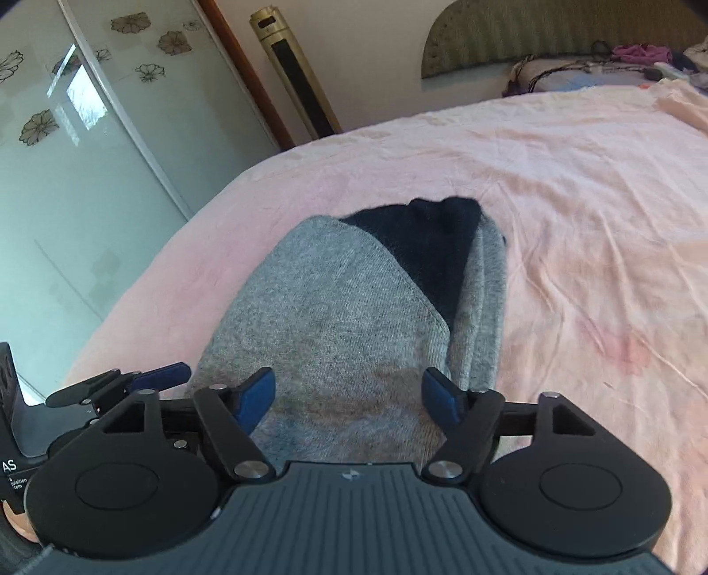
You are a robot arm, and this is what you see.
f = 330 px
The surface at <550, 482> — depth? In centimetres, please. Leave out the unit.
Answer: 4.8
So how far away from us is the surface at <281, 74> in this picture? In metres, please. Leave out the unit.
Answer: 1.062
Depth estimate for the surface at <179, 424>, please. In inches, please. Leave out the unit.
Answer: 3.0
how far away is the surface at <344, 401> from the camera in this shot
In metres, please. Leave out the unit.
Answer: 0.171
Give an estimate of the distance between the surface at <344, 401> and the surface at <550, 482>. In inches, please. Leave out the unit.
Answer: 5.2
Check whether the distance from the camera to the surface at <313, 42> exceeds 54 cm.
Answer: Yep.
